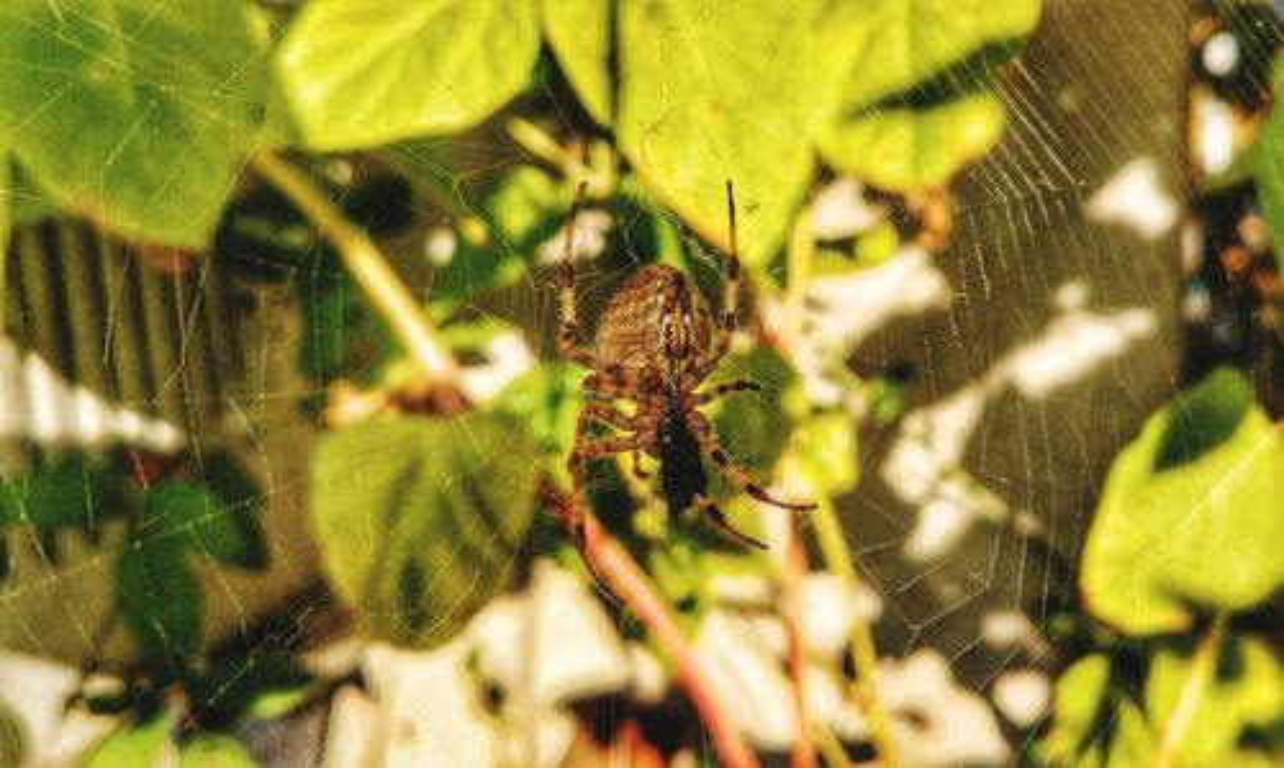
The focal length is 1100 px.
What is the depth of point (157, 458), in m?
0.090
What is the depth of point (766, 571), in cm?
11.2
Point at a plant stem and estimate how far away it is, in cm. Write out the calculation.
Location: (371, 276)
Opposite edges: (270, 152), (460, 409)
Size in the image = √((460 - 270)² + (409 - 152)²) = 320 px
Physical size ≈ 2.7 cm
Depth = focal length · physical size / size in the image = 1100 · 2.7 / 320 = 9.3 cm
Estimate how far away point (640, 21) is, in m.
0.097
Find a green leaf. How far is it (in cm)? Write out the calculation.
Location: (425, 517)
Opposite edges: (345, 597), (514, 422)
Size in the image = √((514 - 345)² + (597 - 422)²) = 243 px
Physical size ≈ 2.2 cm
Depth = focal length · physical size / size in the image = 1100 · 2.2 / 243 = 10.0 cm
